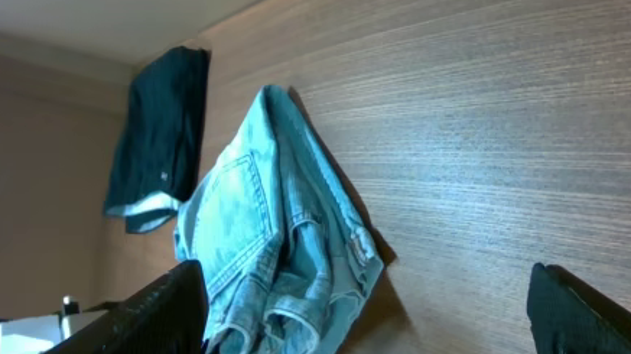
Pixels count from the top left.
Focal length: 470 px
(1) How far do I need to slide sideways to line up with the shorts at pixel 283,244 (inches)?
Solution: That's 3.2 inches left.
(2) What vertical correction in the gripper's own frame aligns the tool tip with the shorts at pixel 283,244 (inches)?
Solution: You'd move 7.7 inches down.
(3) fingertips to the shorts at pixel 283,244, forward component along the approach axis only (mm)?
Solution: I'd say 242 millimetres.
